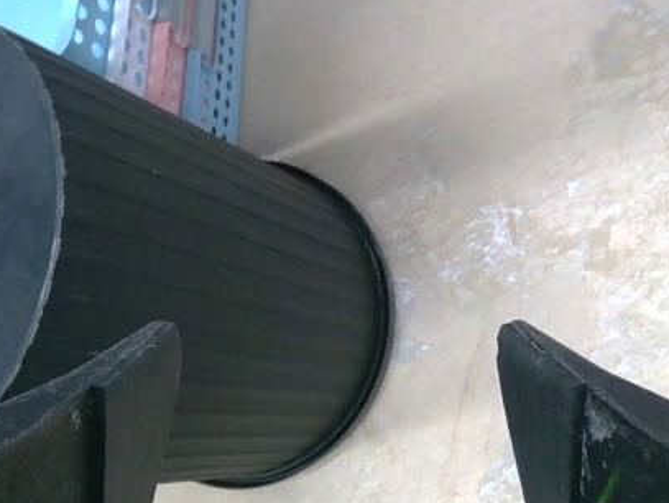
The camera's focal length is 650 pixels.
- camera distance: pixel (71, 408) less than pixel (5, 362)? Return JSON.
- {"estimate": true}
- Which is closer to where the photo was taken from, pixel (354, 390) or pixel (30, 27)? Return JSON.
- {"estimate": "pixel (354, 390)"}
- camera distance: pixel (63, 168) less than pixel (196, 106)? Return JSON.
- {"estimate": true}
